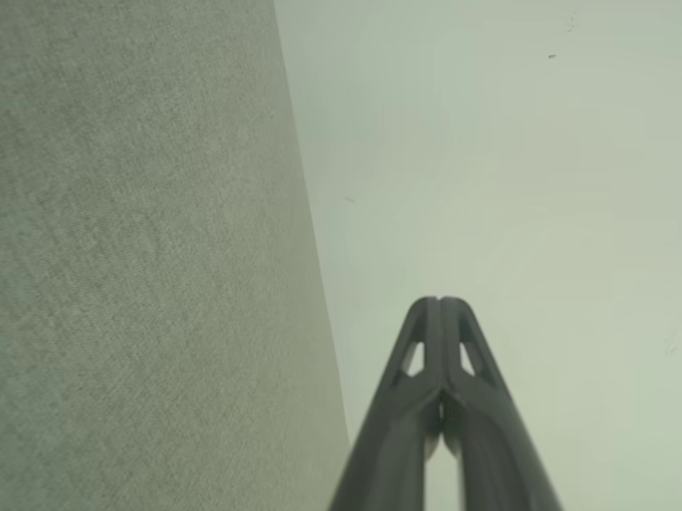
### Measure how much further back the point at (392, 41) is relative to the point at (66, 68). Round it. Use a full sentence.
Seen from the camera, the point at (392, 41) lies further off than the point at (66, 68) by about 37 centimetres.

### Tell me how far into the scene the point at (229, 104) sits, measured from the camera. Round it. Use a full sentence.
The camera is separated from the point at (229, 104) by 28 centimetres.

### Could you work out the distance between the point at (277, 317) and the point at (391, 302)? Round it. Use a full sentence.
Measured in 3D, the distance from the point at (277, 317) to the point at (391, 302) is 41 centimetres.

